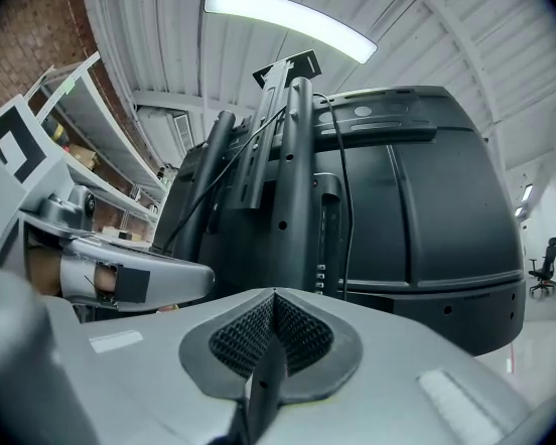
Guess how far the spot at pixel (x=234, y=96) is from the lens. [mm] 1415
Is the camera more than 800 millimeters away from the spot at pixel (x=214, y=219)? No
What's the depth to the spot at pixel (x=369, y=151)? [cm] 26.8
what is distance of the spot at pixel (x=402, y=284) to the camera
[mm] 184
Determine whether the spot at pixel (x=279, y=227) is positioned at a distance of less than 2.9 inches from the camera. No
